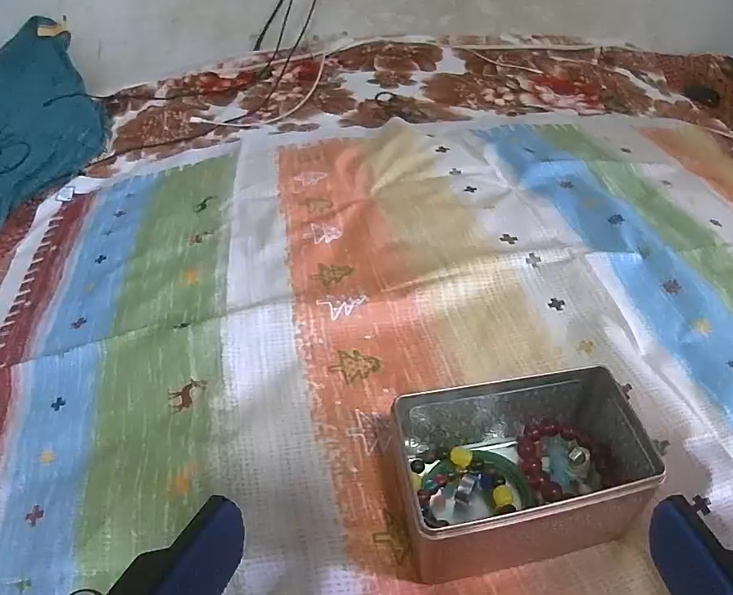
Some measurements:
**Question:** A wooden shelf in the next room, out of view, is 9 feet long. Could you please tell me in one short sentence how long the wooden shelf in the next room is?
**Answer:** The wooden shelf is 9 feet long.

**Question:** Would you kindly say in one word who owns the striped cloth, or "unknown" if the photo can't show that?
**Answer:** Unknown

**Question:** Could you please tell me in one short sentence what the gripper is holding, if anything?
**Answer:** The gripper does not appear to be holding anything.

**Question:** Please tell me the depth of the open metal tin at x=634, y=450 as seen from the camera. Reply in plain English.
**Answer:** The depth is 9.8in.

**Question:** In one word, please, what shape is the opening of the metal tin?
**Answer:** Rectangular

